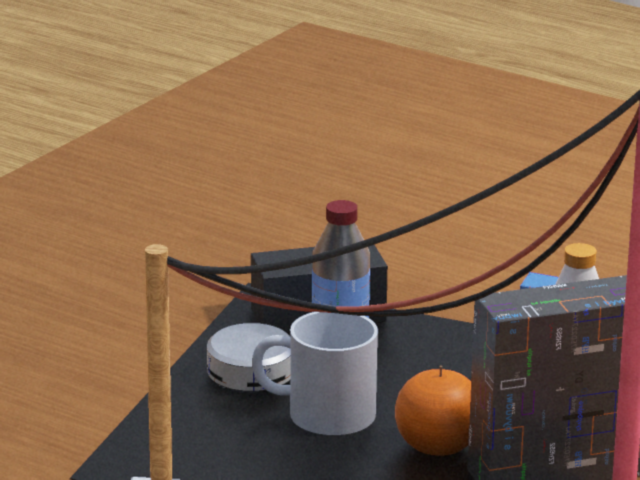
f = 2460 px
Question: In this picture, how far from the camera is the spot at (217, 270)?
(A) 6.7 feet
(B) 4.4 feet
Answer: A

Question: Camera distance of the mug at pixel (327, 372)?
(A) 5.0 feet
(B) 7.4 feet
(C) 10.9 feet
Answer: B

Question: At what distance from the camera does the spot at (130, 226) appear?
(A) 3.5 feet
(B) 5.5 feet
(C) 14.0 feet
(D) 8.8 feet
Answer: D

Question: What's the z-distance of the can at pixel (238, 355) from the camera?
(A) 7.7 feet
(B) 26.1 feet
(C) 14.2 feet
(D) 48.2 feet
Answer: A

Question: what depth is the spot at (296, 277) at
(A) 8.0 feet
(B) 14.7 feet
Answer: A

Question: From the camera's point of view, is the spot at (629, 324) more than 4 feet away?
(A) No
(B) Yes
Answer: B

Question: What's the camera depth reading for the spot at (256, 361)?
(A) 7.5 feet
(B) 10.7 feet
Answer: A

